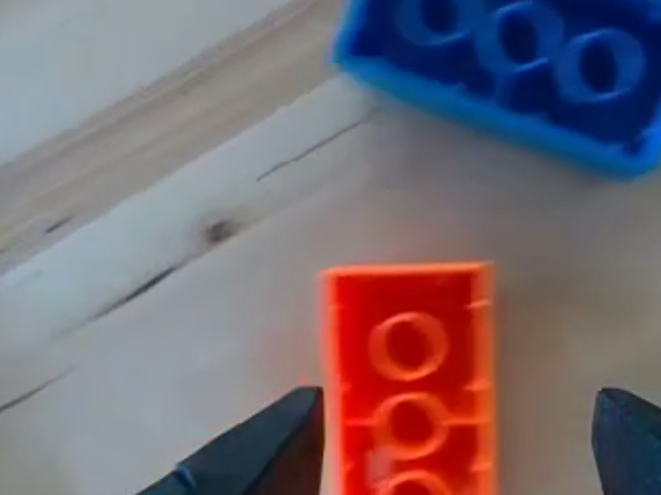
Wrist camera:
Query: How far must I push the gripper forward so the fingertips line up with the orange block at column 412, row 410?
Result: 2.0 cm from the fingertips.
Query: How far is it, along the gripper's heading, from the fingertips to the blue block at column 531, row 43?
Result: About 4.0 cm along the axis.
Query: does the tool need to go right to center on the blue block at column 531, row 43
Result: Yep.
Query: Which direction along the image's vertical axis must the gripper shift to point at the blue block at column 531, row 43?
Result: In the picture, up.
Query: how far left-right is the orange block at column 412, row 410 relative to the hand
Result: 1.0 cm to the left, roughly.
